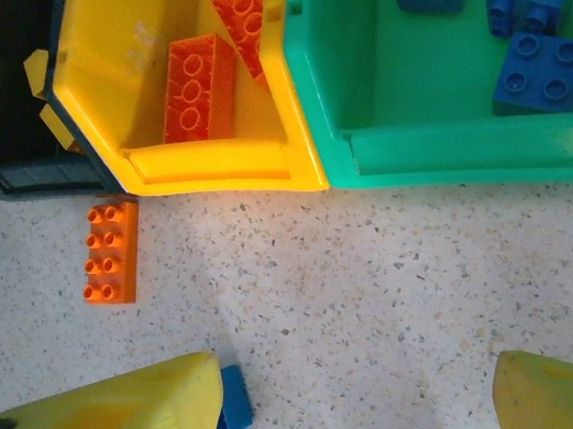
If your eyes travel down the frame, which of the orange brick @ [240, 1] or the blue brick @ [542, 72] is the final one they meet?
the blue brick
Would a sideways shift to the camera's right take the gripper away from or toward the blue brick @ [542, 72]?
toward
Would swinging the camera right bring the blue brick @ [542, 72] closer to the middle of the image?
yes
